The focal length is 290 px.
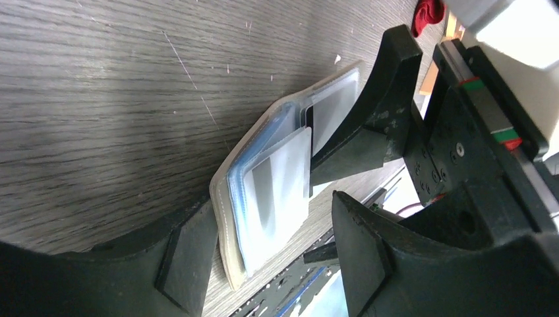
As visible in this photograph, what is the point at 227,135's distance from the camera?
0.144m

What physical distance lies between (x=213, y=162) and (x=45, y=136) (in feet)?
0.234

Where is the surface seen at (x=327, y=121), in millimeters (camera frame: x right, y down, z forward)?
(35, -28, 205)

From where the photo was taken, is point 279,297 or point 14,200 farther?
point 279,297

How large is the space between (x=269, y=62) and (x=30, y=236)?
123mm

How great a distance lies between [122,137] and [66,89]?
23mm

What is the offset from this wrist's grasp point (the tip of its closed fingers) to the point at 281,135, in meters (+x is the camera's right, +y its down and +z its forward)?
(0.004, -0.032, 0.012)

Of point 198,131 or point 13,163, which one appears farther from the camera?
point 198,131

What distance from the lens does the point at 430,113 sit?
0.498 feet

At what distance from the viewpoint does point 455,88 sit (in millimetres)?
109

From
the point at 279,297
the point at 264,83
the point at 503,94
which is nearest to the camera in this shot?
the point at 503,94

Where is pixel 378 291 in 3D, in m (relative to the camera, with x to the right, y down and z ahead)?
(0.027, 0.036, 0.077)

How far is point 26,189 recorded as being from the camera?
0.081 meters

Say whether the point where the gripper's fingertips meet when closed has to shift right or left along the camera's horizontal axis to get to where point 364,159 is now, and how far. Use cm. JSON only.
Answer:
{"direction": "right", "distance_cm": 5.9}

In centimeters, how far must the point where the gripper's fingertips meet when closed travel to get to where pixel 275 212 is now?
2.4

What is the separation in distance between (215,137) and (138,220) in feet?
0.163

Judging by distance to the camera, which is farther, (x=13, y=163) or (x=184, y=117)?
(x=184, y=117)

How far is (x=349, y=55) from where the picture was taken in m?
0.232

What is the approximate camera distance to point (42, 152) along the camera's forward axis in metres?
0.082

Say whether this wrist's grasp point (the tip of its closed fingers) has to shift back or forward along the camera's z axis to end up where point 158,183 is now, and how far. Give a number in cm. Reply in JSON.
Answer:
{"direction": "back", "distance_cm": 3.1}

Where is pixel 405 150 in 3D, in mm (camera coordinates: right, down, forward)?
(84, -7, 189)

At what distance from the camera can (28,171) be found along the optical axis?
0.080 meters

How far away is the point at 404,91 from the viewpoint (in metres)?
0.139

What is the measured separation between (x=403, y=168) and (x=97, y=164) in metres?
0.718

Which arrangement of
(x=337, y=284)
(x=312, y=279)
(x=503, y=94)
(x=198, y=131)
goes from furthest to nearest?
(x=337, y=284)
(x=312, y=279)
(x=198, y=131)
(x=503, y=94)

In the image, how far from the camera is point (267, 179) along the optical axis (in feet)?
0.504
